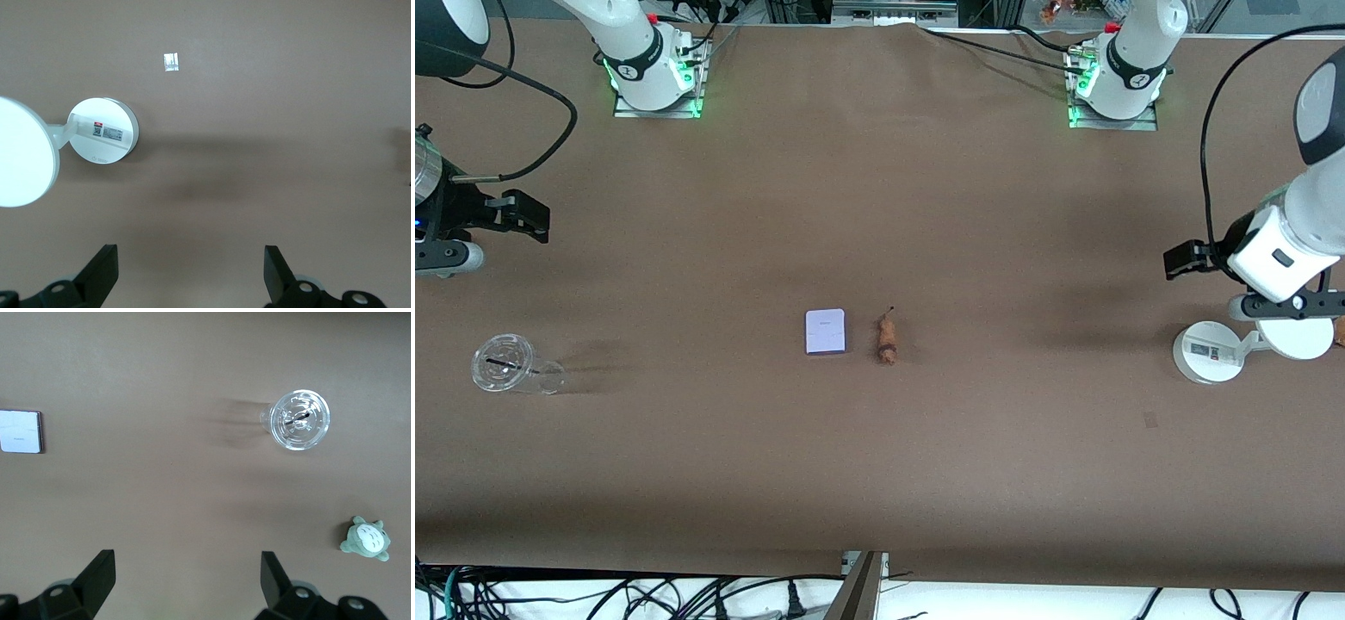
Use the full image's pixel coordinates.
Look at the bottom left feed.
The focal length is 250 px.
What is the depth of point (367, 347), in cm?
51.8
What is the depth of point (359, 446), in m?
0.565
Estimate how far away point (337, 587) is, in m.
0.647
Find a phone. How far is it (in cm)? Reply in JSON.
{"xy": [20, 431], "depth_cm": 50.0}
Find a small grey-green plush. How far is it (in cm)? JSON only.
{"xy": [366, 538], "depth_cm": 55.1}
